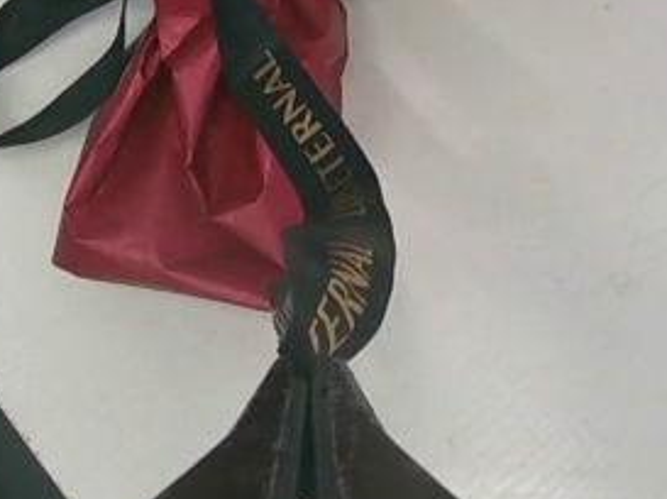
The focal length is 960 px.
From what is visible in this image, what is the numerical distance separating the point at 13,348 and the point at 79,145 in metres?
0.091

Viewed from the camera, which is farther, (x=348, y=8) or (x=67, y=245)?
(x=348, y=8)

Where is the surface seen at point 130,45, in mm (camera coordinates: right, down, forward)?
(-87, -88, 409)

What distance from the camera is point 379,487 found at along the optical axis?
93 millimetres

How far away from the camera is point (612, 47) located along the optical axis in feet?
1.346

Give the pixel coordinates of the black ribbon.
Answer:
(311,167)

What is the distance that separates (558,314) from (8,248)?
0.764 ft

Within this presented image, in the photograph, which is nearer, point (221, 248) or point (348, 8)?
point (221, 248)

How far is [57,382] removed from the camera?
1.289ft

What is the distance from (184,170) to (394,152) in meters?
0.094

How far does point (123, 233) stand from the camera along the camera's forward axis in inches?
14.36

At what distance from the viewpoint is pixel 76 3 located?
0.420 meters

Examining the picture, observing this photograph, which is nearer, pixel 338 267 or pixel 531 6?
pixel 338 267

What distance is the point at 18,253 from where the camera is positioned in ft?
1.329

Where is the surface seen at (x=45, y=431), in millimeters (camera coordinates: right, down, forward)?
(-119, 75, 389)

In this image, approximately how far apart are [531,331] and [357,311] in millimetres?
232

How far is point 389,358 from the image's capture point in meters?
0.388

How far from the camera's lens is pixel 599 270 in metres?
0.393
